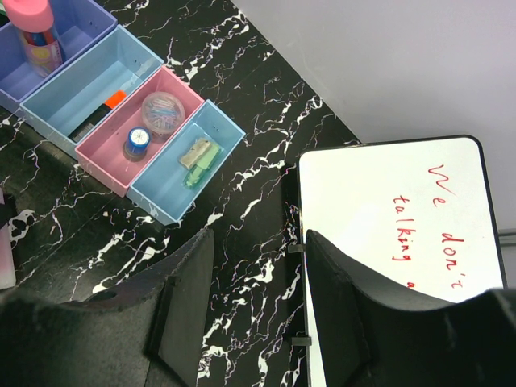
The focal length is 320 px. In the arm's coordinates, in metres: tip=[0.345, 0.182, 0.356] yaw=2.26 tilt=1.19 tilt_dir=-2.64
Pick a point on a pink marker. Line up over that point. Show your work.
Pink marker: at (8, 277)
Going straight down, the gripper lands at: (156, 270)
Gap right in the picture ≈ -0.163 m
Gap up in the picture ≈ -0.012 m
Picture right, in the arm's axes = (cos(yaw), sin(yaw)) = (cos(2.26), sin(2.26)) = (-0.636, 0.772)
Picture up, in the arm's axes = (-sin(yaw), cos(yaw)) = (-0.772, -0.636)
Move = gap right * picture right + gap up * picture up = -0.163 * (-0.636, 0.772) + (-0.012) * (-0.772, -0.636) = (0.113, -0.118) m
Target = tip + move = (0.345, 0.182) + (0.113, -0.118) = (0.458, 0.064) m
Distance to move = sqrt(0.113^2 + (-0.118)^2) = 0.163 m
Lined up to begin with (within 0.02 m)? 0.163 >= 0.02, so no
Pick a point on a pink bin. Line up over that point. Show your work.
Pink bin: at (101, 157)
Going straight down, the gripper lands at: (156, 270)
Gap right in the picture ≈ -0.089 m
Gap up in the picture ≈ 0.153 m
Picture right, in the arm's axes = (cos(yaw), sin(yaw)) = (cos(2.26), sin(2.26)) = (-0.636, 0.772)
Picture up, in the arm's axes = (-sin(yaw), cos(yaw)) = (-0.772, -0.636)
Move = gap right * picture right + gap up * picture up = -0.089 * (-0.636, 0.772) + 0.153 * (-0.772, -0.636) = (-0.062, -0.166) m
Target = tip + move = (0.345, 0.182) + (-0.062, -0.166) = (0.283, 0.016) m
Distance to move = sqrt((-0.062)^2 + (-0.166)^2) = 0.177 m
Lined up to begin with (within 0.02 m)? 0.177 >= 0.02, so no
